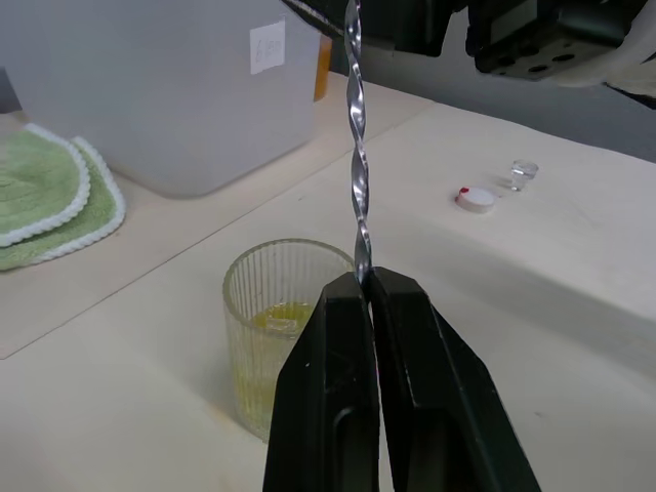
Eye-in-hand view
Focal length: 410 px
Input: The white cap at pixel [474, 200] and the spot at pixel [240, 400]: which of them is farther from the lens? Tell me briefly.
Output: The white cap at pixel [474, 200] is farther.
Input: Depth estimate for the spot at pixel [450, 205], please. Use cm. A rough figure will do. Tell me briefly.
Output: I'd estimate 44 cm.
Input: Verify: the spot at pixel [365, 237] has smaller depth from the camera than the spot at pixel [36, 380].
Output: Yes.
